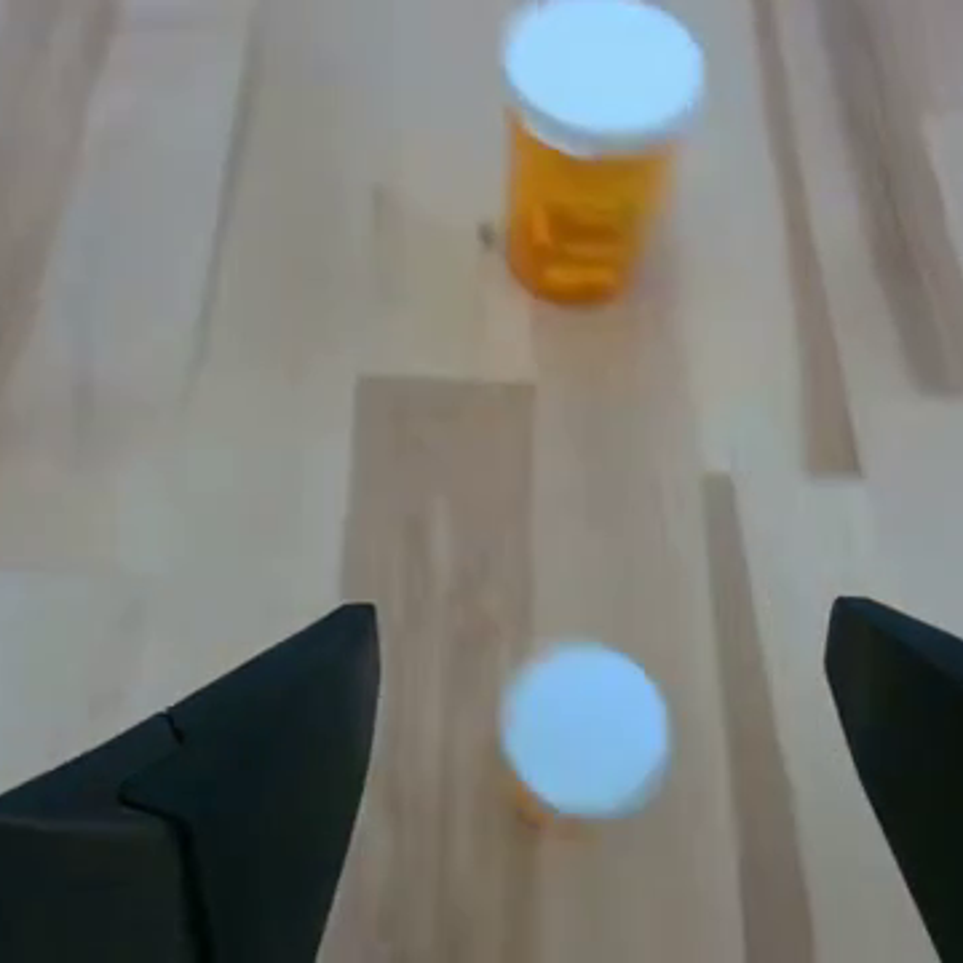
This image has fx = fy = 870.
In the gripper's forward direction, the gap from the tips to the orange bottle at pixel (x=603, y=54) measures 119 millimetres.
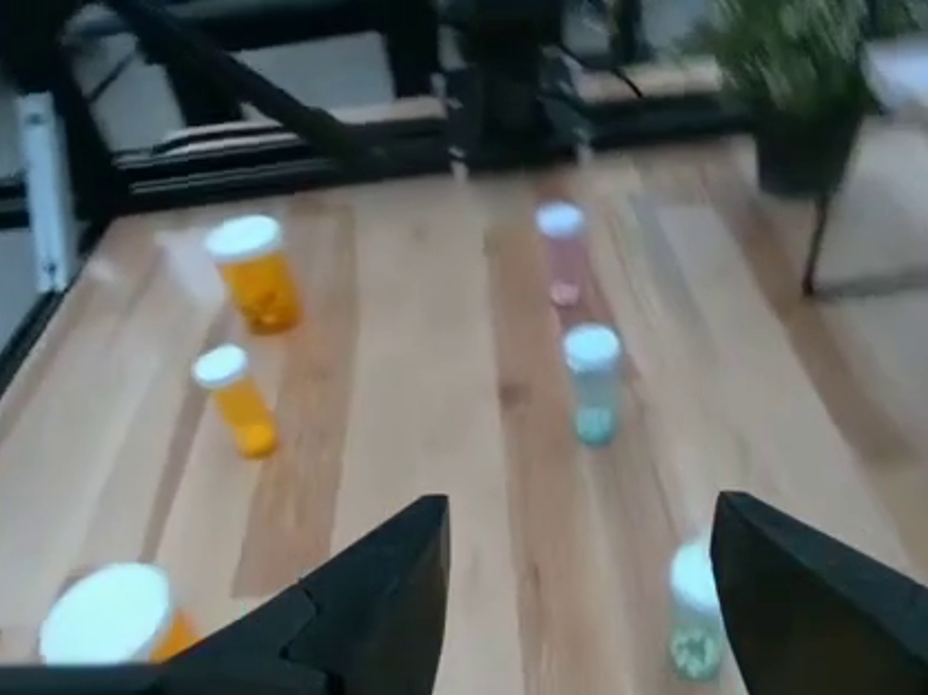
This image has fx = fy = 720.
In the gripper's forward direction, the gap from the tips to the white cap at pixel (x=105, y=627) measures 108 millimetres.
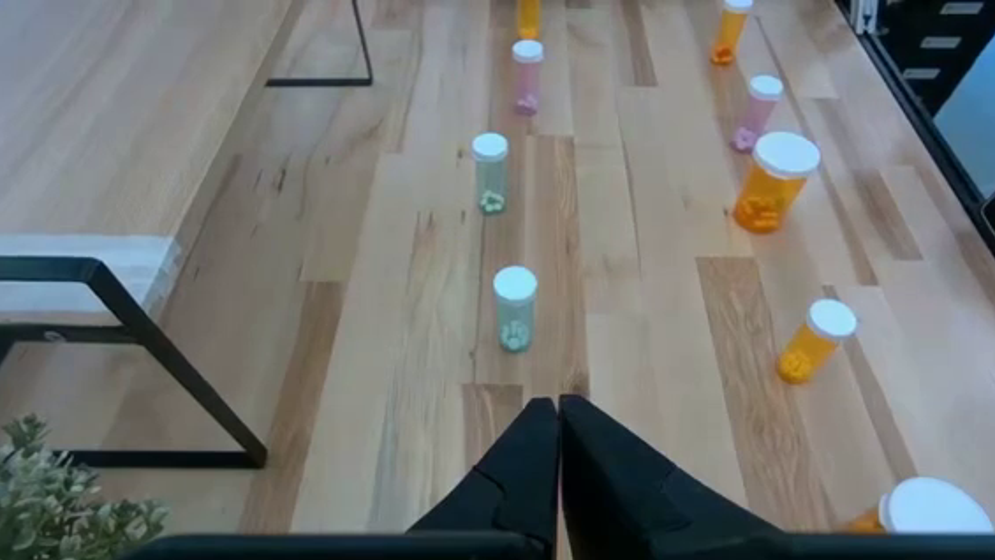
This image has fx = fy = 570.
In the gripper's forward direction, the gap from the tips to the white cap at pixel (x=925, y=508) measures 124 millimetres.
